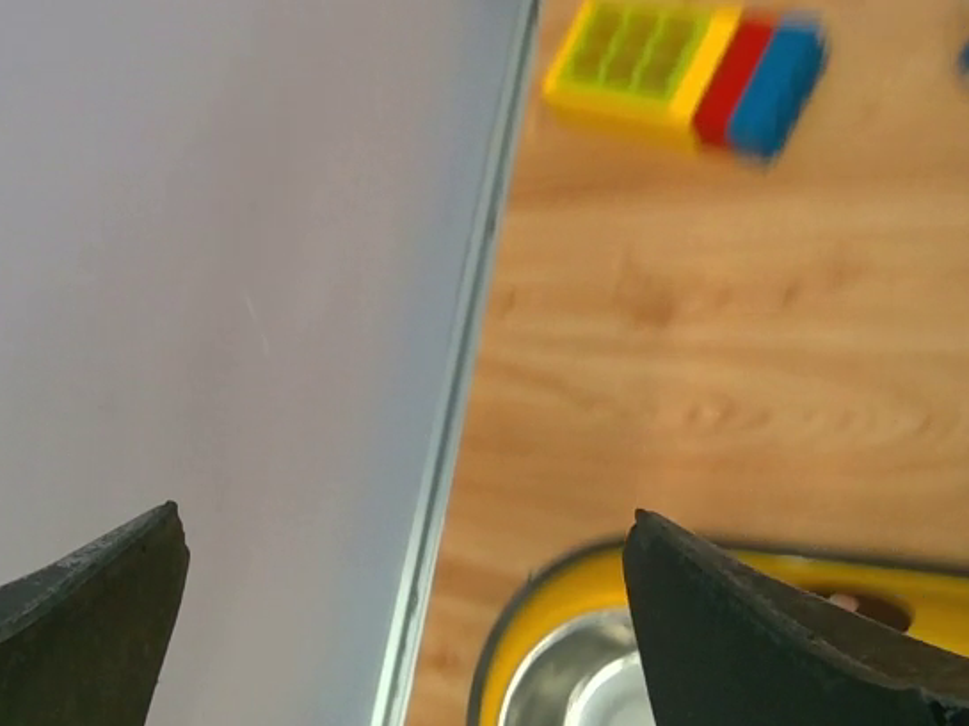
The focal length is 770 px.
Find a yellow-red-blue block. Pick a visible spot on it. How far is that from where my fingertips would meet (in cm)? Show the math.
Where the fingertips would meet: at (403, 524), depth: about 14.9 cm
Yellow-red-blue block: at (692, 75), depth: about 41.0 cm
Forward = object depth - fingertip depth = 41.0 - 14.9 = 26.1 cm
Right of the fingertips: about 15.3 cm
Down from the fingertips: about -21.0 cm
Distance = sqrt(forward^2 + right^2 + down^2) = sqrt(26.1^2 + 15.3^2 + (-21.0)^2) = 36.8 cm
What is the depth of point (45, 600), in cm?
9.6
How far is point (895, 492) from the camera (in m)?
0.353
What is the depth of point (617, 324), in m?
0.442
